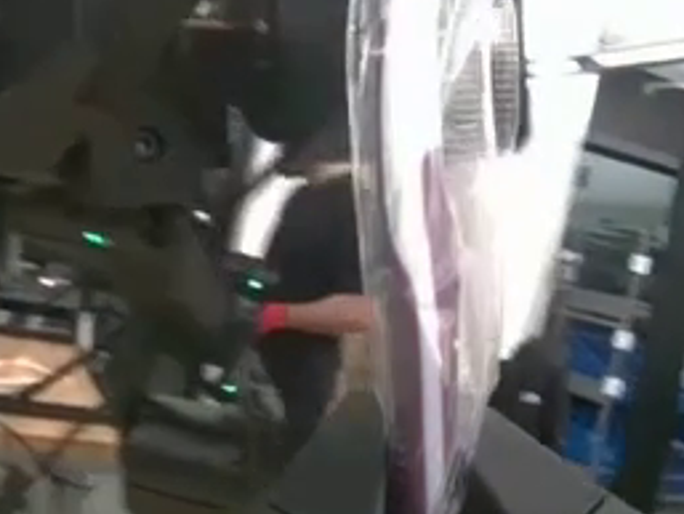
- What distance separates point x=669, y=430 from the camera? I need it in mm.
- 740 millimetres.
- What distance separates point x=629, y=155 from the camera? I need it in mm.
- 5292 millimetres.
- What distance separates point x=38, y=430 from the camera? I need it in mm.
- 1726 millimetres.
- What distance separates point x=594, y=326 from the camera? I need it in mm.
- 5054 millimetres.
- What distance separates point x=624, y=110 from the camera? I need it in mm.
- 5294 millimetres.
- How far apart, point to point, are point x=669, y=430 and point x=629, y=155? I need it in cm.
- 484.5 centimetres.
